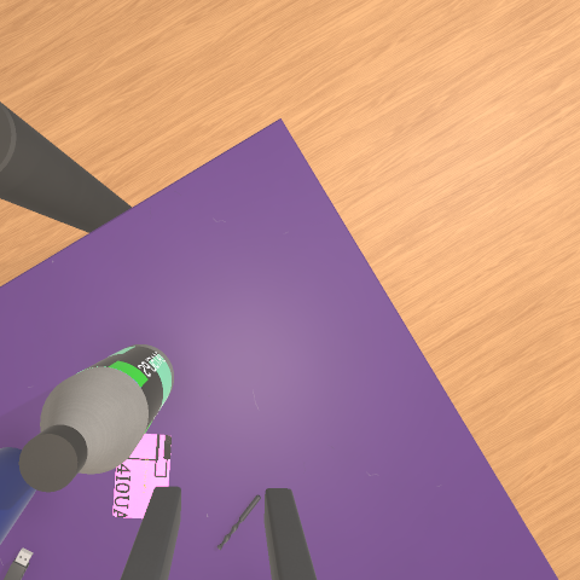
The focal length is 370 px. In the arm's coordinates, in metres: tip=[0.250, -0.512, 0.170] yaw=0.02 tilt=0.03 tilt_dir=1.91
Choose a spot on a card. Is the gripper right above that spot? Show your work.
Card: at (141, 475)
Going straight down, the gripper lands at: (230, 371)
Offset right in the image: about -0.087 m
Offset up in the image: about -0.107 m
Image right, in the arm's axes = (cos(yaw), sin(yaw)) = (cos(0.02), sin(0.02)) = (1.000, 0.020)
Image up, in the arm's axes = (-sin(yaw), cos(yaw)) = (-0.020, 1.000)
Move = offset right * image right + offset up * image up = -0.087 * (1.000, 0.020) + (-0.107) * (-0.020, 1.000) = (-0.085, -0.109) m
New position = tip + move = (0.250, -0.512) + (-0.085, -0.109) = (0.165, -0.621) m
Distance to move = sqrt((-0.085)^2 + (-0.109)^2) = 0.138 m
Lined up (within 0.02 m)? 0.138 >= 0.02, so no
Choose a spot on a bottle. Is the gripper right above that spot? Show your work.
Bottle: at (97, 417)
Going straight down, the gripper lands at: (230, 371)
Offset right in the image: about -0.077 m
Offset up in the image: about 0.006 m (as if seen from straight overhead; perspective puts the point's pixel below the landing spot)
Image right, in the arm's axes = (cos(yaw), sin(yaw)) = (cos(0.02), sin(0.02)) = (1.000, 0.020)
Image up, in the arm's axes = (-sin(yaw), cos(yaw)) = (-0.020, 1.000)
Move = offset right * image right + offset up * image up = -0.077 * (1.000, 0.020) + 0.006 * (-0.020, 1.000) = (-0.077, 0.004) m
New position = tip + move = (0.250, -0.512) + (-0.077, 0.004) = (0.173, -0.508) m
Distance to move = sqrt((-0.077)^2 + 0.004^2) = 0.077 m
Lined up (within 0.02 m)? 0.077 >= 0.02, so no
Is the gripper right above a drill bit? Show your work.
Drill bit: at (241, 520)
Going straight down, the gripper lands at: (230, 371)
Offset right in the image: about 0.014 m
Offset up in the image: about -0.147 m
Image right, in the arm's axes = (cos(yaw), sin(yaw)) = (cos(0.02), sin(0.02)) = (1.000, 0.020)
Image up, in the arm's axes = (-sin(yaw), cos(yaw)) = (-0.020, 1.000)
Move = offset right * image right + offset up * image up = 0.014 * (1.000, 0.020) + (-0.147) * (-0.020, 1.000) = (0.017, -0.147) m
New position = tip + move = (0.250, -0.512) + (0.017, -0.147) = (0.267, -0.659) m
Distance to move = sqrt(0.017^2 + (-0.147)^2) = 0.148 m
Lined up (within 0.02 m)? 0.148 >= 0.02, so no
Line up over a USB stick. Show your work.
USB stick: at (18, 566)
Going straight down, the gripper lands at: (230, 371)
Offset right in the image: about -0.205 m
Offset up in the image: about -0.196 m
Image right, in the arm's axes = (cos(yaw), sin(yaw)) = (cos(0.02), sin(0.02)) = (1.000, 0.020)
Image up, in the arm's axes = (-sin(yaw), cos(yaw)) = (-0.020, 1.000)
Move = offset right * image right + offset up * image up = -0.205 * (1.000, 0.020) + (-0.196) * (-0.020, 1.000) = (-0.201, -0.200) m
New position = tip + move = (0.250, -0.512) + (-0.201, -0.200) = (0.049, -0.712) m
Distance to move = sqrt((-0.201)^2 + (-0.200)^2) = 0.284 m
Already lined up (within 0.02 m)? 0.284 >= 0.02, so no
